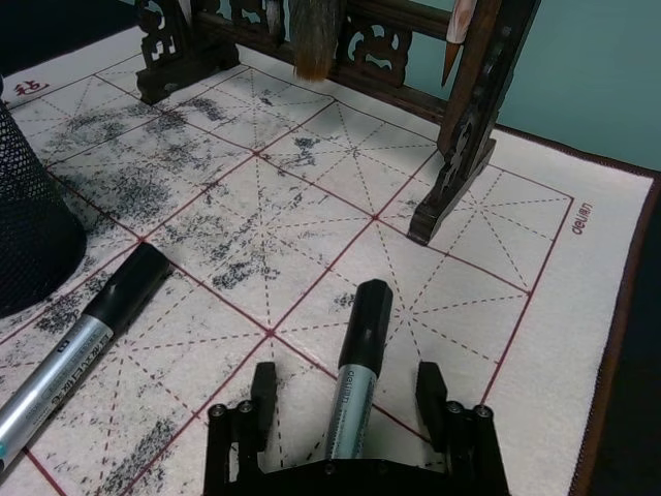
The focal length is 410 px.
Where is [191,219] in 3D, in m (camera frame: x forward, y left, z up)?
(0.247, 0.083, 0.017)

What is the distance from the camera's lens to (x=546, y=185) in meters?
0.277

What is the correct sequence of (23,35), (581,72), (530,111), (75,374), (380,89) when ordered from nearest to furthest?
(75,374)
(380,89)
(581,72)
(530,111)
(23,35)

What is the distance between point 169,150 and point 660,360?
0.313 m

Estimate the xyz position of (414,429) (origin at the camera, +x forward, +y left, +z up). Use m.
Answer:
(0.172, -0.037, -0.077)

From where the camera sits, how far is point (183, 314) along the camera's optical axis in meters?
0.205

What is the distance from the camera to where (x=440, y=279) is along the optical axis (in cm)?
22.3

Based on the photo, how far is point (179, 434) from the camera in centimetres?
16.8

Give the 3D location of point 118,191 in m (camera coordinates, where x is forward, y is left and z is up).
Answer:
(0.260, 0.135, 0.036)

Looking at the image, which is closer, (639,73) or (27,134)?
(639,73)

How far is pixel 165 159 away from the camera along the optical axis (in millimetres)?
282

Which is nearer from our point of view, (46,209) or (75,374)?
(75,374)

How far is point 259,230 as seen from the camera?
243mm

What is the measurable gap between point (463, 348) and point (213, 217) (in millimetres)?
160

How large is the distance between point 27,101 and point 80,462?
0.985 ft

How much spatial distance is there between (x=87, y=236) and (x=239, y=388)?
135 mm

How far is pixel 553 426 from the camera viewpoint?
17.3 cm

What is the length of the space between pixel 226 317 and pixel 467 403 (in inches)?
4.73

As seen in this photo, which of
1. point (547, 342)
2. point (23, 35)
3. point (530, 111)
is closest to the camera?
point (547, 342)

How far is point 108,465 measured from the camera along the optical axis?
0.524 ft

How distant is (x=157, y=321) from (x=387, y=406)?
0.388 ft

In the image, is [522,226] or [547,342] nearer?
[547,342]

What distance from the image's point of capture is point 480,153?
240 millimetres
